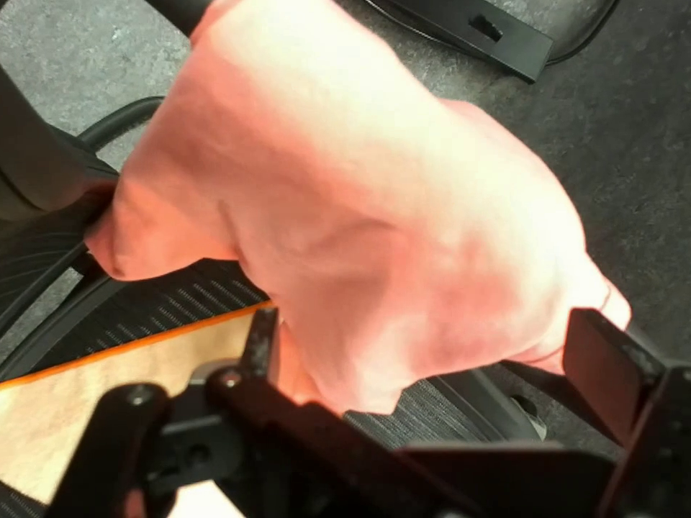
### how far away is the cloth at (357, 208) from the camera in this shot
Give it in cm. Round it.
18

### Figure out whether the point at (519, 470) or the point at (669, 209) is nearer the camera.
point at (519, 470)

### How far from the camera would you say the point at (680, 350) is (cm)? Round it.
99

